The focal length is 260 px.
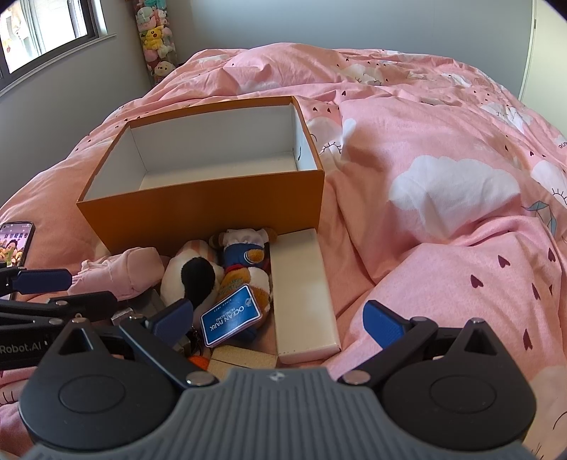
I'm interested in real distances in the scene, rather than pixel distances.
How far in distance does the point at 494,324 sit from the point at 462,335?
0.329ft

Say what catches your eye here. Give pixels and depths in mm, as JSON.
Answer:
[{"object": "long white box", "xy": [301, 294], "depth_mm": 268}, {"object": "pink quilt", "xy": [443, 177], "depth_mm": 247}, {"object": "blue OCEAN PARK tag", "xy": [230, 320], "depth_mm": 225}, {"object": "blue outfit", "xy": [241, 254], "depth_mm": 277}]

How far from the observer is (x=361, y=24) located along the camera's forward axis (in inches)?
55.60

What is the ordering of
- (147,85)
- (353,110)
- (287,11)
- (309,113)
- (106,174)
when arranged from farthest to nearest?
(147,85)
(287,11)
(309,113)
(353,110)
(106,174)

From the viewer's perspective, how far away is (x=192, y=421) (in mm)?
40

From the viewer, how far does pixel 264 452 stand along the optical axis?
35 mm

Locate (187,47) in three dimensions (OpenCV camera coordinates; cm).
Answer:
(-76.7, -161.1, 170.3)

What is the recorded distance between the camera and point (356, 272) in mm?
306

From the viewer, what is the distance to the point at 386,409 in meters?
0.04

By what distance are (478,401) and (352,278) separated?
0.866 feet

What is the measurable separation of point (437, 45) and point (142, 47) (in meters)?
2.34

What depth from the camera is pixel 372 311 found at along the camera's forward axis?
0.394 feet

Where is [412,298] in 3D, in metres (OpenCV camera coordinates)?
(0.111, 0.050, 0.197)

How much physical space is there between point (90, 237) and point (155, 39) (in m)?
2.03

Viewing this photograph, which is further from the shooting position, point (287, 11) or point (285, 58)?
point (287, 11)

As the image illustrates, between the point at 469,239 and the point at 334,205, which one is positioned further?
the point at 334,205

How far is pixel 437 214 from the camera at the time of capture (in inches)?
9.94

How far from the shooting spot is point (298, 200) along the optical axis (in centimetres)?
29.1
